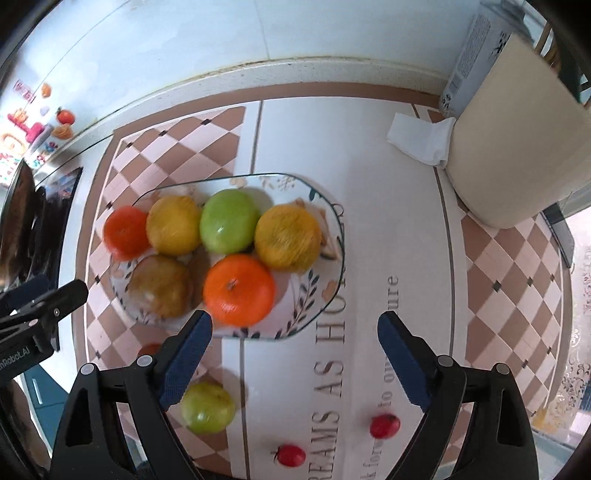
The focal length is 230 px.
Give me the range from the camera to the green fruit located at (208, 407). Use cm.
Roughly 16 cm.
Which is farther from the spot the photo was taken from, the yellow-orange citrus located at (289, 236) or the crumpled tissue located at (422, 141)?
the crumpled tissue
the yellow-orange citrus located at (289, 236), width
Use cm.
5 cm or so.
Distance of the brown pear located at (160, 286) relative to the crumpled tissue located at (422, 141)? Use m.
It comes to 0.32 m.
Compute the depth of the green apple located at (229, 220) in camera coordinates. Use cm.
Close to 18 cm.
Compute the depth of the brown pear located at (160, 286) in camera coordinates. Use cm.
I'd estimate 17 cm.
